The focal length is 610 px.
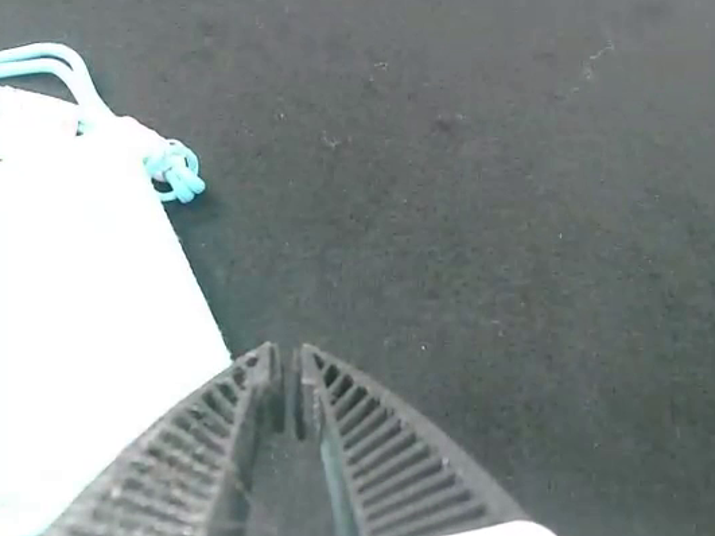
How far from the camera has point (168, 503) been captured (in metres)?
0.09

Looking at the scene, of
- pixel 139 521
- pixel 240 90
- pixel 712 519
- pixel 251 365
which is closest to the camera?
pixel 139 521

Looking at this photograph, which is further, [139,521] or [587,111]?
[587,111]

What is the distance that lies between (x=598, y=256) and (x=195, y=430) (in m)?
0.18

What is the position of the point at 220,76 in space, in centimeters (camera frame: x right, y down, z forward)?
(-6.1, -8.5, 27.1)

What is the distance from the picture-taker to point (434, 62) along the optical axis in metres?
0.28

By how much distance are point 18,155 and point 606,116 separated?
0.25 metres

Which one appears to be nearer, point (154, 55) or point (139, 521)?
point (139, 521)

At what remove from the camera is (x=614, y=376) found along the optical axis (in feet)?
0.70

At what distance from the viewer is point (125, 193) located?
0.24m

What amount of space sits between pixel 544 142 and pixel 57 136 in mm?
204

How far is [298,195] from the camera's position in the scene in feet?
0.80

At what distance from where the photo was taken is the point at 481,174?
9.85 inches

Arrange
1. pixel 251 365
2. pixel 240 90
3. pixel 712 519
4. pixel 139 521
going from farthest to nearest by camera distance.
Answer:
pixel 240 90
pixel 712 519
pixel 251 365
pixel 139 521

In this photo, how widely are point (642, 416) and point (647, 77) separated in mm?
155

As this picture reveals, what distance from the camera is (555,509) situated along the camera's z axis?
191mm

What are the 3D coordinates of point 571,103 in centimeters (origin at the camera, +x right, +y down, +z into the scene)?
(9.2, -7.1, 26.9)

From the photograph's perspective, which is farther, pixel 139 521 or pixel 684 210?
pixel 684 210

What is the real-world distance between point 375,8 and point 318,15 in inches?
1.06

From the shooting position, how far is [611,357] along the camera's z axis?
0.22m

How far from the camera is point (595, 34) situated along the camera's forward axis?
289 mm

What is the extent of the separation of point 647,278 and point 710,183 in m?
0.06

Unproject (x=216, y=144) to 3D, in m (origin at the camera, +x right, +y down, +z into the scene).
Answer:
(-0.059, -0.051, 0.254)
